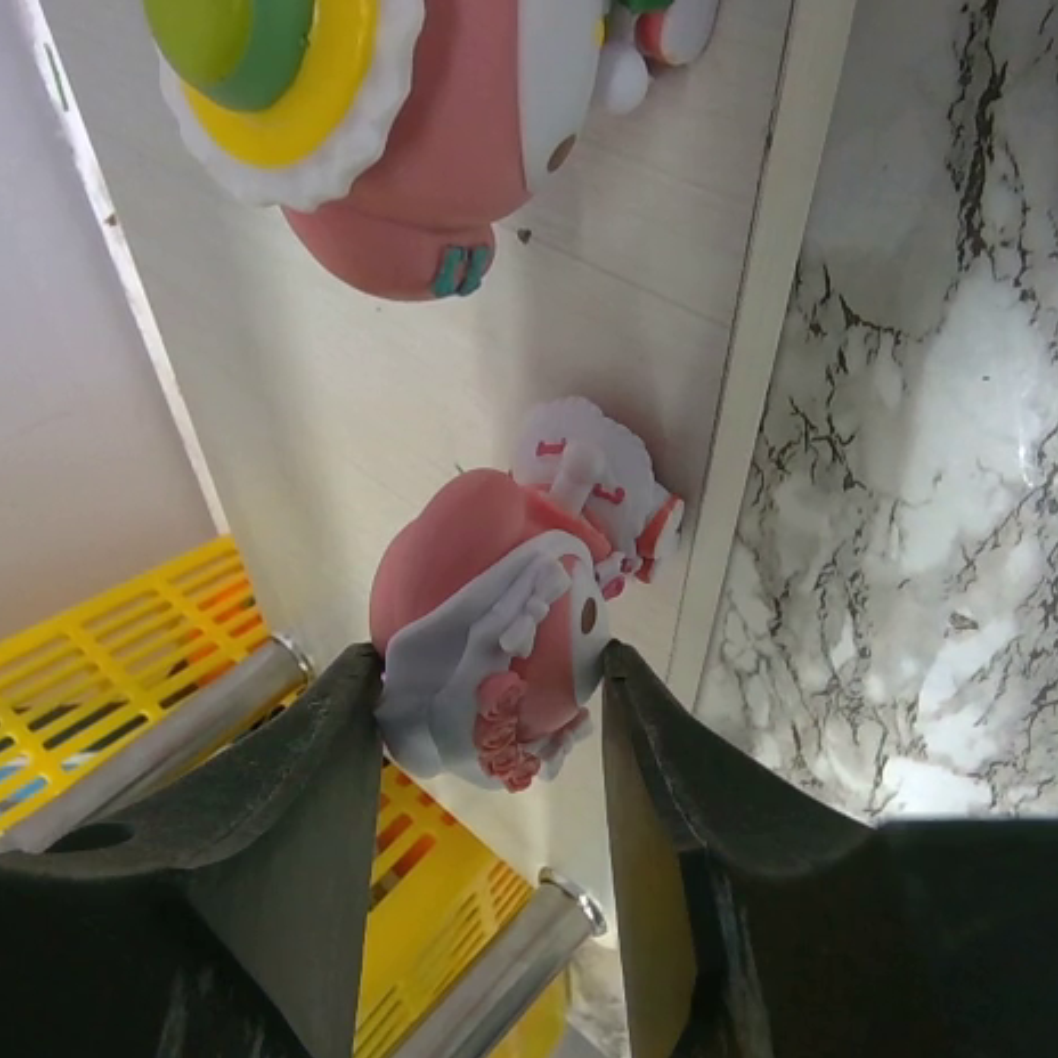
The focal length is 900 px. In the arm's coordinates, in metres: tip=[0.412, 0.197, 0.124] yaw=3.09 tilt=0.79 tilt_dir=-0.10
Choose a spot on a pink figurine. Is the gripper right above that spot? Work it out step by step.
Pink figurine: pixel (482, 630)
Going straight down, the gripper lands at: (837, 388)
Error right in the picture: about 0.006 m, after correcting for the viewing angle (in raw pixels, the point is left of the landing spot)
Error up in the picture: about 0.023 m, after correcting for the viewing angle (in raw pixels, the point is below the landing spot)
Picture right, in the arm's axes = (cos(yaw), sin(yaw)) = (cos(3.09), sin(3.09)) = (-0.999, 0.052)
Picture up, in the arm's axes = (-sin(yaw), cos(yaw)) = (-0.052, -0.999)
Move = error right * picture right + error up * picture up = 0.006 * (-0.999, 0.052) + 0.023 * (-0.052, -0.999) = (-0.007, -0.023) m
Goal = tip + move = (0.412, 0.197) + (-0.007, -0.023) = (0.405, 0.174) m
Length of the move = sqrt((-0.007)^2 + (-0.023)^2) = 0.024 m
Lined up (within 0.02 m)? 0.024 >= 0.02, so no
